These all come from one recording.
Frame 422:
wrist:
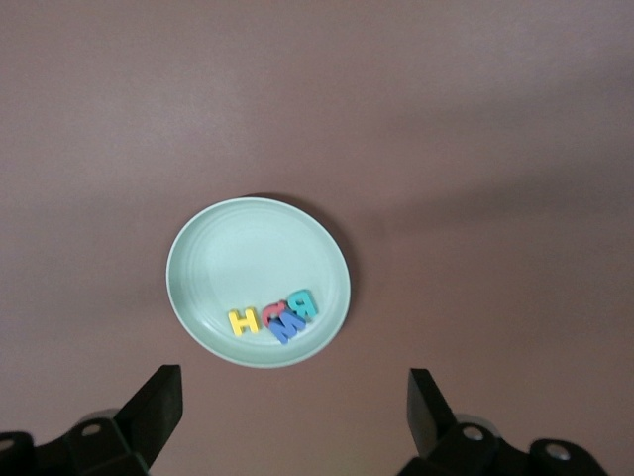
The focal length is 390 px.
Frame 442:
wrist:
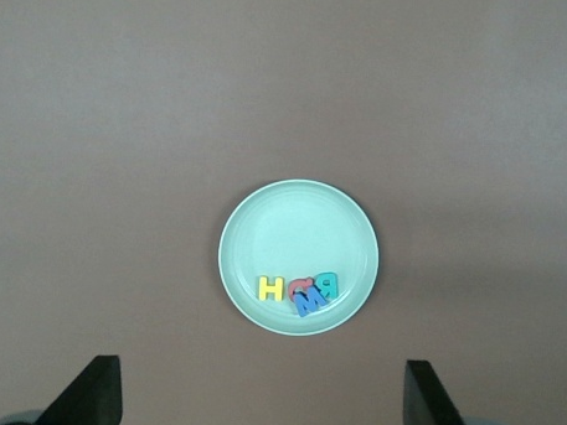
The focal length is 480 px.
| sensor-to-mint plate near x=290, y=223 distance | 0.62 m |
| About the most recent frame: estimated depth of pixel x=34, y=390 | 0.66 m |
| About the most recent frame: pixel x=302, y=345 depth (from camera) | 0.65 m |
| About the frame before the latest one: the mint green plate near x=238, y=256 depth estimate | 0.43 m |
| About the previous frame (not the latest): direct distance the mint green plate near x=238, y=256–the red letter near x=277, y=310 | 0.07 m |
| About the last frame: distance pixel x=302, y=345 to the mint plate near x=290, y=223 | 0.17 m |
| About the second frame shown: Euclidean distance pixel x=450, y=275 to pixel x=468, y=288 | 0.03 m |
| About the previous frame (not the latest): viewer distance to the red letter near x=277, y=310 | 0.44 m |
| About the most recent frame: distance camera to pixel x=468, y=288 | 0.63 m |
